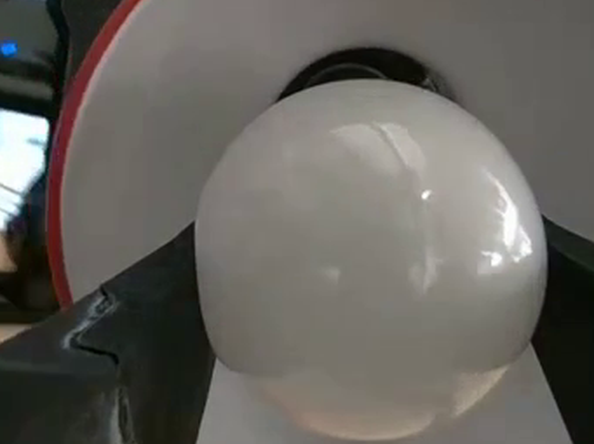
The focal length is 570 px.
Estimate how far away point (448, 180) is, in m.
0.081
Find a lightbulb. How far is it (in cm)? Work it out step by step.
Position in the image: (370, 225)
Opposite edges: (233, 141), (501, 372)
Size in the image = sqrt((501 - 233)^2 + (372 - 141)^2) = 354 px
Actual size: about 5.2 cm
Depth = focal length * actual size / size in the image = 570 * 5.2 / 354 = 8.4 cm
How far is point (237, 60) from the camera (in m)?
0.112
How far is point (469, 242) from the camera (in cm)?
7.9
